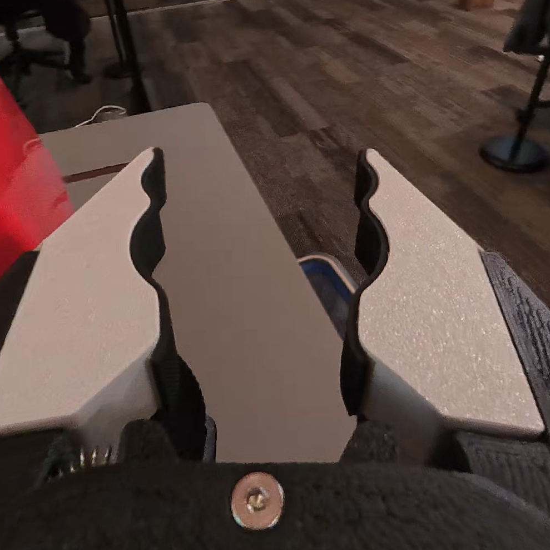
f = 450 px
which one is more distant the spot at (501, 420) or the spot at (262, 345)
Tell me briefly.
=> I'd go with the spot at (262, 345).
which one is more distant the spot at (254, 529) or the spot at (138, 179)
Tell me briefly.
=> I'd go with the spot at (138, 179).
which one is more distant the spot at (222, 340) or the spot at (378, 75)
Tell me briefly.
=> I'd go with the spot at (378, 75).
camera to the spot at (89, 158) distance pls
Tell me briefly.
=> Looks like 0.657 meters.
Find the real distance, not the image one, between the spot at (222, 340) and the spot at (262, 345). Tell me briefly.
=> It comes to 0.038 meters.
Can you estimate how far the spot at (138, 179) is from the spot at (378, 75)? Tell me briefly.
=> Best guess: 2.515 meters.
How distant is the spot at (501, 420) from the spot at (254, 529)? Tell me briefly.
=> I get 0.037 meters.
